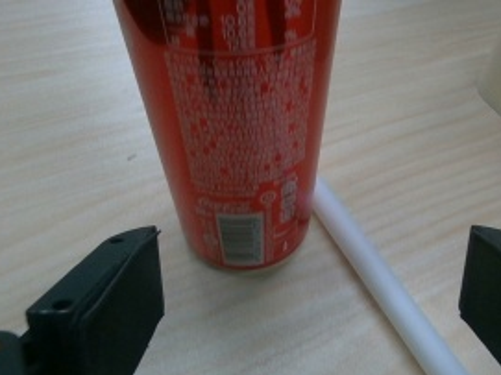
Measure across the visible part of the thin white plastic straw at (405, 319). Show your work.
Physical size ≈ 1.2 cm
Endpoints: (395, 327), (421, 309)
Size in the image = sqrt((421 - 395)^2 + (327 - 309)^2) = 32 px
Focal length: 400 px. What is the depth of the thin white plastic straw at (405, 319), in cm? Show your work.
Depth = focal length * physical size / size in the image = 400 * 1.2 / 32 = 15.0 cm
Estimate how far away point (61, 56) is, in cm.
25.4
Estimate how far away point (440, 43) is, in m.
0.28
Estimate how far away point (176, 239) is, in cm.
17.7
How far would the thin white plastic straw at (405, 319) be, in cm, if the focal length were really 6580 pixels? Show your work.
Depth = focal length * physical size / size in the image = 6580 * 1.2 / 32 = 246.8 cm
